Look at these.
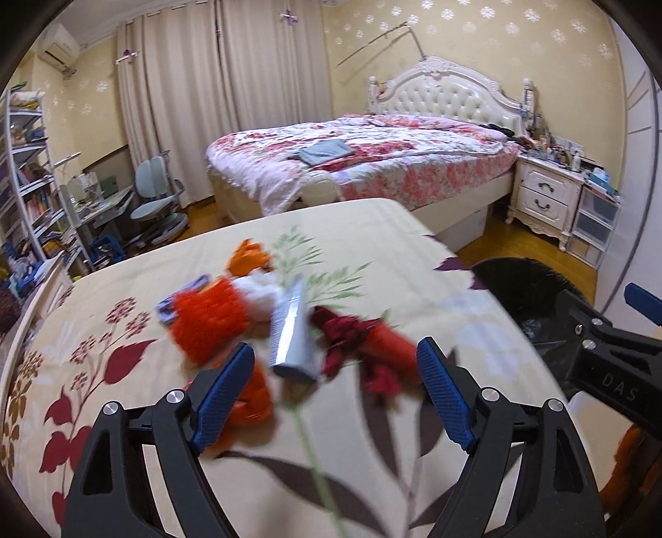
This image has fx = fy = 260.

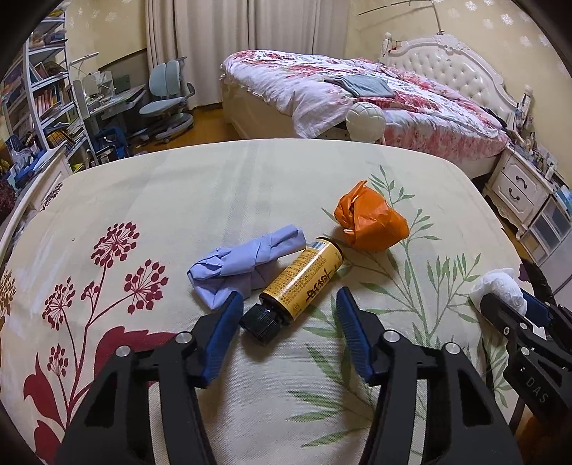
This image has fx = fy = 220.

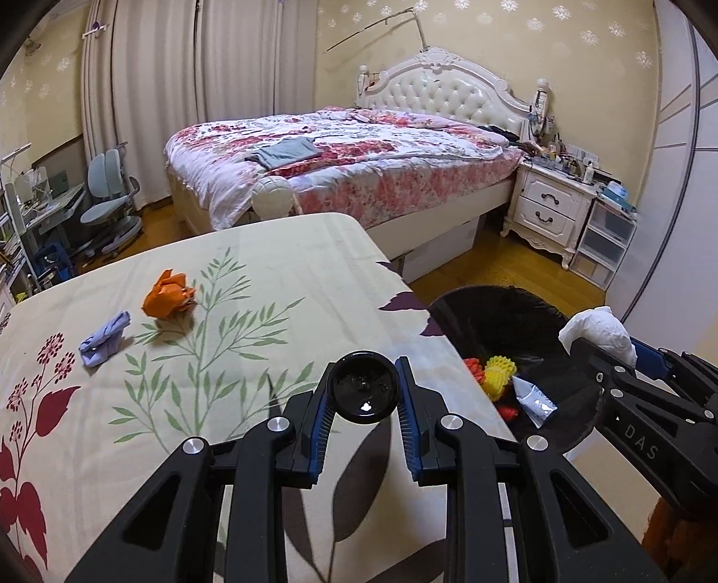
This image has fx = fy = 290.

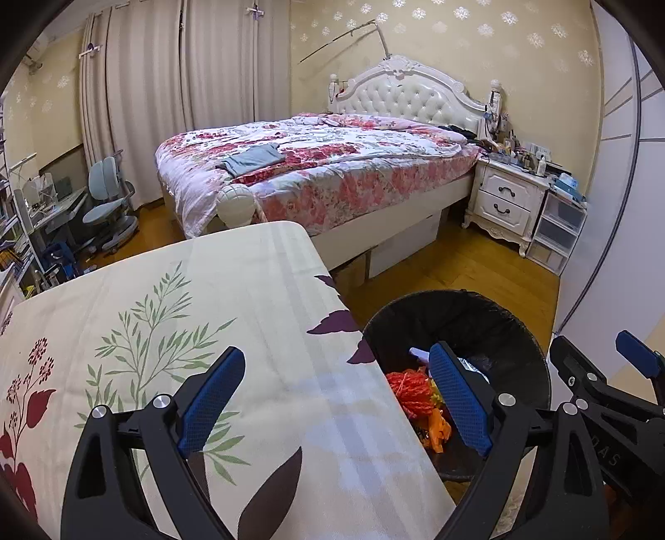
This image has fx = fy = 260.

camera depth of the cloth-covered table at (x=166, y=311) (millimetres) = 231
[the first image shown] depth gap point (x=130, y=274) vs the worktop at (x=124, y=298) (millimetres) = 53
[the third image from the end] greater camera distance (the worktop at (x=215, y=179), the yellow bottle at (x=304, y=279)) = worktop
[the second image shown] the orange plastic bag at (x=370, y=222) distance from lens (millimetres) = 119
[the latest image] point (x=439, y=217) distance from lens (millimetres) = 1432
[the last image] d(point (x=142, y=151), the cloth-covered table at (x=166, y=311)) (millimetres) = 2702
